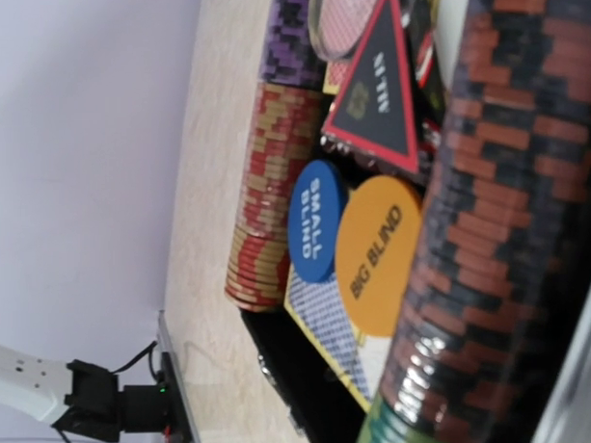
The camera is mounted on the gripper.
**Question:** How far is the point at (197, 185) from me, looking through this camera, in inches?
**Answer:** 22.3 inches

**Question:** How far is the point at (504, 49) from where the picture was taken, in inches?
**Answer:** 3.3 inches

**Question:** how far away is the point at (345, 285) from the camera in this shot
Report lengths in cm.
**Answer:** 16.1 centimetres

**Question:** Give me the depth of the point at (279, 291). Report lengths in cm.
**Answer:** 22.6 centimetres

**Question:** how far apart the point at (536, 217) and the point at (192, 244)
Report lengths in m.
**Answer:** 0.514 metres

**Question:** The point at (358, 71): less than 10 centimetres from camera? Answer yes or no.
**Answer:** no

